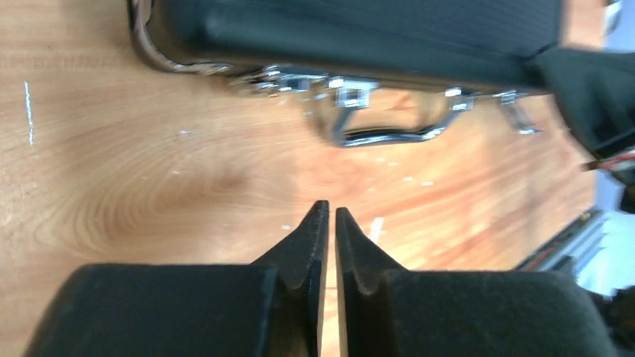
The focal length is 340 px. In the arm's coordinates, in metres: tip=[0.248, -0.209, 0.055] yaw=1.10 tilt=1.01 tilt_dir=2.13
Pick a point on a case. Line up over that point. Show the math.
Case: at (371, 23)
Going straight down, the gripper lands at: (272, 197)
Error right in the image ≈ 0.009 m
Error up in the image ≈ 0.079 m
Image right, in the arm's axes = (cos(yaw), sin(yaw)) = (cos(1.10), sin(1.10)) = (0.454, 0.891)
Image up, in the arm's axes = (-sin(yaw), cos(yaw)) = (-0.891, 0.454)
Move = error right × image right + error up × image up = 0.009 × (0.454, 0.891) + 0.079 × (-0.891, 0.454) = (-0.066, 0.044) m
Goal = tip + move = (0.248, -0.209) + (-0.066, 0.044) = (0.182, -0.165) m
Length of the move = √((-0.066)² + 0.044²) = 0.079 m
Lined up to begin with (within 0.02 m)? 0.079 ≥ 0.02, so no
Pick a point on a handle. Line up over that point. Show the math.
Handle: at (387, 133)
Going straight down, the gripper lands at: (272, 197)
Error right in the image ≈ 0.086 m
Error up in the image ≈ 0.038 m
Image right, in the arm's axes = (cos(yaw), sin(yaw)) = (cos(1.10), sin(1.10)) = (0.454, 0.891)
Image up, in the arm's axes = (-sin(yaw), cos(yaw)) = (-0.891, 0.454)
Move = error right × image right + error up × image up = 0.086 × (0.454, 0.891) + 0.038 × (-0.891, 0.454) = (0.005, 0.094) m
Goal = tip + move = (0.248, -0.209) + (0.005, 0.094) = (0.253, -0.115) m
Length of the move = √(0.005² + 0.094²) = 0.094 m
Lined up to begin with (within 0.02 m)? 0.094 ≥ 0.02, so no
